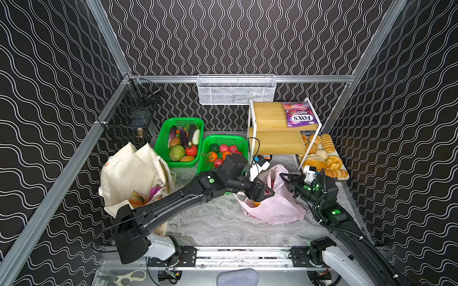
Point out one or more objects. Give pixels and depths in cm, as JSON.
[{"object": "red tomato", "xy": [191, 150], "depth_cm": 104.8}, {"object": "brown mango", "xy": [184, 158], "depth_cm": 100.9}, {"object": "purple eggplant", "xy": [183, 138], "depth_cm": 113.7}, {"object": "green cabbage", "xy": [176, 151], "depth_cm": 100.8}, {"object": "white wooden two-tier shelf", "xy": [275, 128], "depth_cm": 78.7}, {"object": "purple Fox's berries candy bag", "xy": [298, 114], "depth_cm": 80.2}]
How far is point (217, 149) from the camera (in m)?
1.070
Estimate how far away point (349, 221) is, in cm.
54.8
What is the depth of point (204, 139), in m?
1.066
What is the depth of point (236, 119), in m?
1.193
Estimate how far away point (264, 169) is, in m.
0.623
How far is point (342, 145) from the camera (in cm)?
107.3
